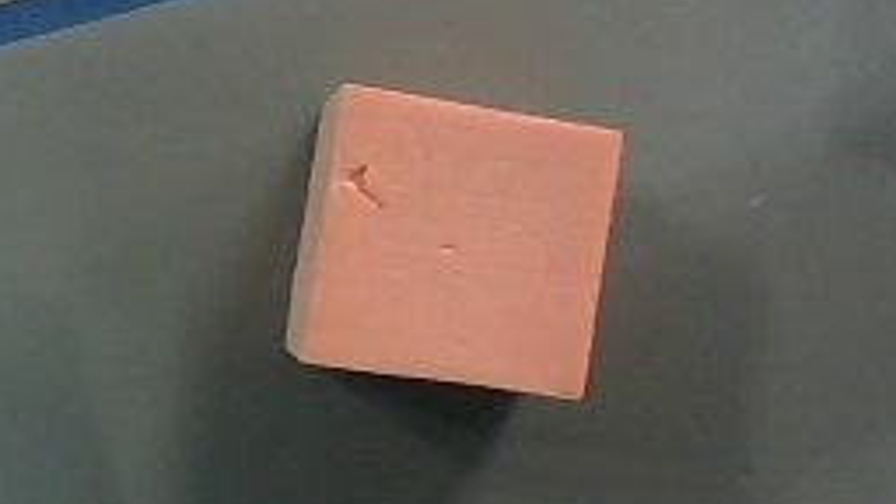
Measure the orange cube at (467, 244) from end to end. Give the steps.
Real size ≈ 6.4 cm
Edges: (306, 220), (601, 264)
Apparent size = √((601 − 306)² + (264 − 220)²) = 298 px
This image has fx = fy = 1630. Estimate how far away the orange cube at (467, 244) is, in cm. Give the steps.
Depth = focal length × real size / apparent size = 1630 × 6.4 / 298 = 35.0 cm
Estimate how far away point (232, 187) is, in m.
0.402
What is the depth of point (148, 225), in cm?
40.0
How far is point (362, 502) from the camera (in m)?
0.406
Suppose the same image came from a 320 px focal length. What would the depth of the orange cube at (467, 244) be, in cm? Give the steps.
Depth = focal length × real size / apparent size = 320 × 6.4 / 298 = 6.9 cm
